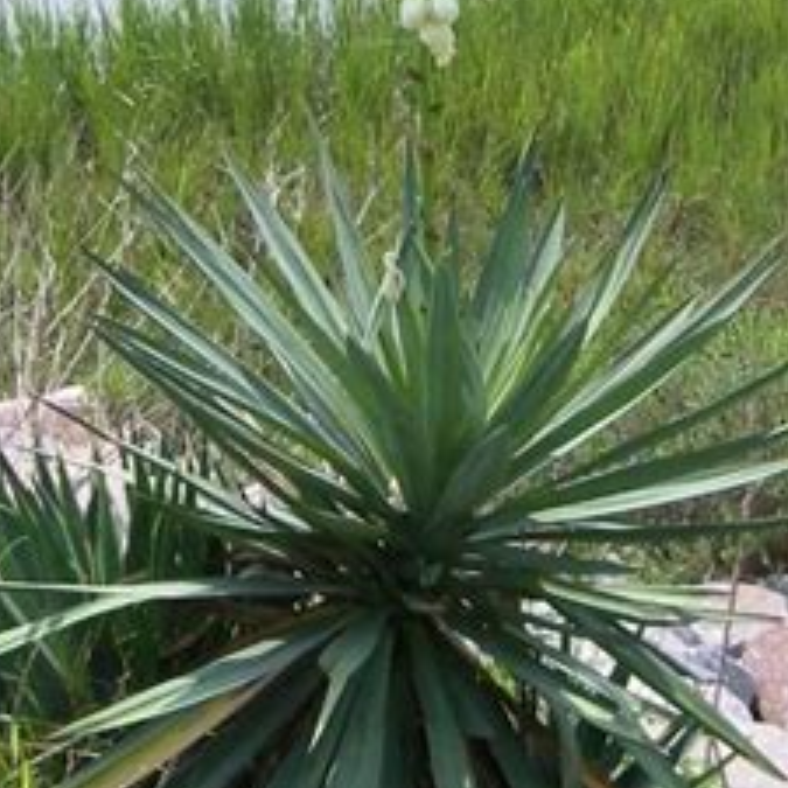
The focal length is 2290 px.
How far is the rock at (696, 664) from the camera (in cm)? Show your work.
Endpoints: (651, 632), (751, 714)
Actual size ≈ 21.1 cm
Size in the image = √((751 - 651)² + (714 - 632)²) = 129 px
Depth = focal length · actual size / size in the image = 2290 · 21.1 / 129 = 374.6 cm
